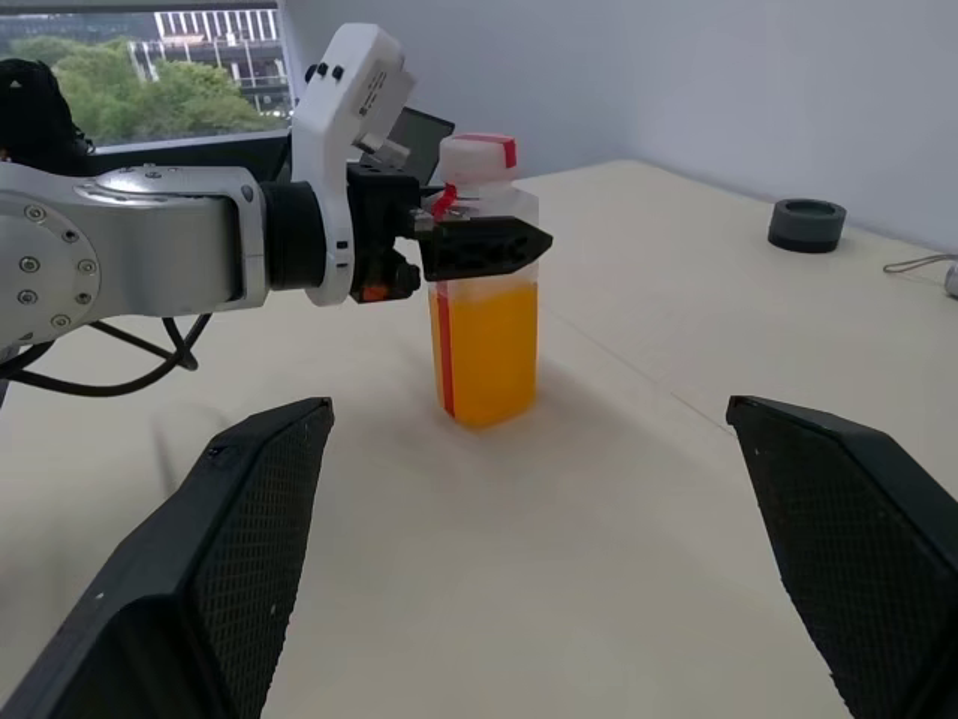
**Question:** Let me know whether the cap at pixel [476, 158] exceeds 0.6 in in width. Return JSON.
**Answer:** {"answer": true}

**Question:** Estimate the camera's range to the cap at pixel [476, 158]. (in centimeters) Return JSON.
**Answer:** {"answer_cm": 29.0}

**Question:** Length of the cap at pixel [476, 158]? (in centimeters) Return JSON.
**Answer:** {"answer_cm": 3.9}

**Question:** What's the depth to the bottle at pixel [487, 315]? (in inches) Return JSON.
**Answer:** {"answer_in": 13.2}

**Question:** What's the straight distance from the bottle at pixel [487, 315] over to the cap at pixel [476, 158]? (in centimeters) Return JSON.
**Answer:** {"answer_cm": 8.7}

